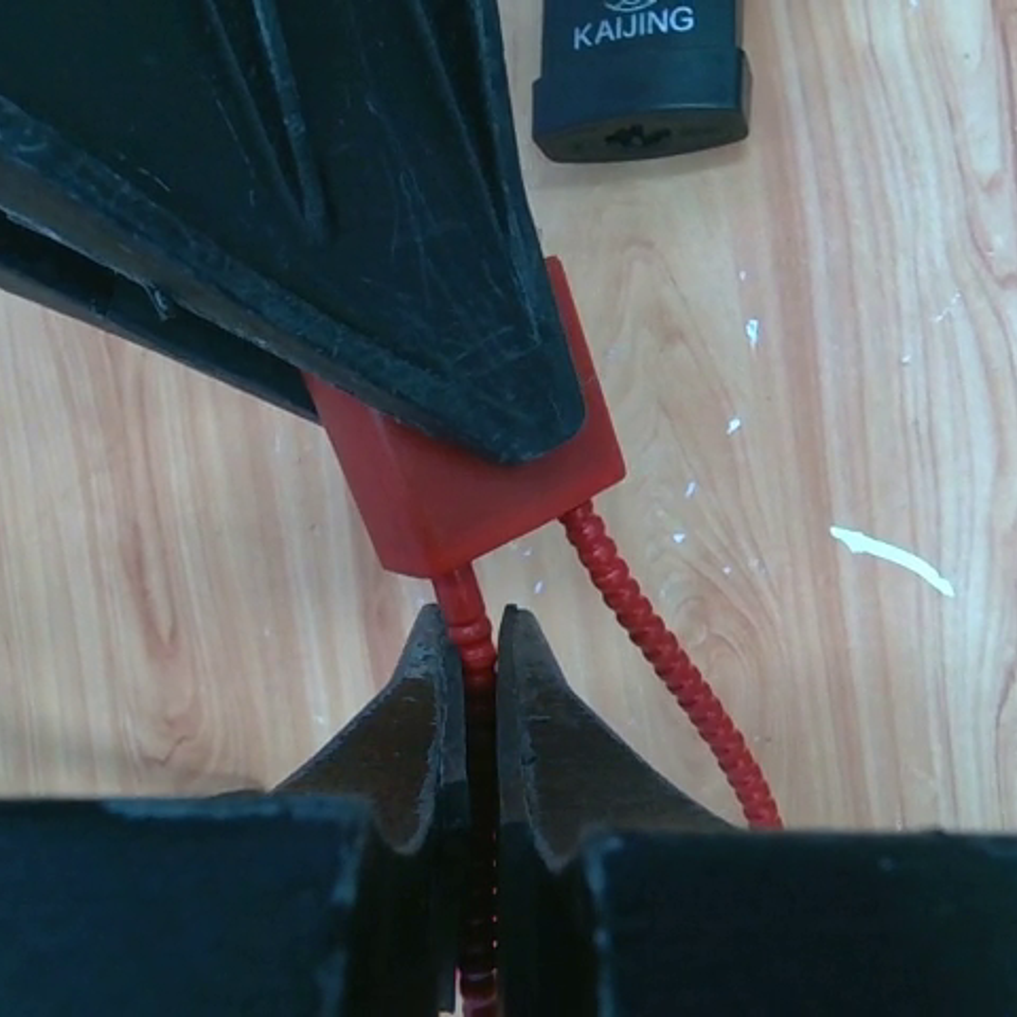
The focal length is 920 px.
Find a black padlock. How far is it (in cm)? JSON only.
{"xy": [636, 73], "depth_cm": 23.4}
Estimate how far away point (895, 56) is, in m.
0.236
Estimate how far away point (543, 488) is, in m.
0.111
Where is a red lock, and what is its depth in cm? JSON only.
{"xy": [473, 477], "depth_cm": 10.7}
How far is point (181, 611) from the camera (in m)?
0.332
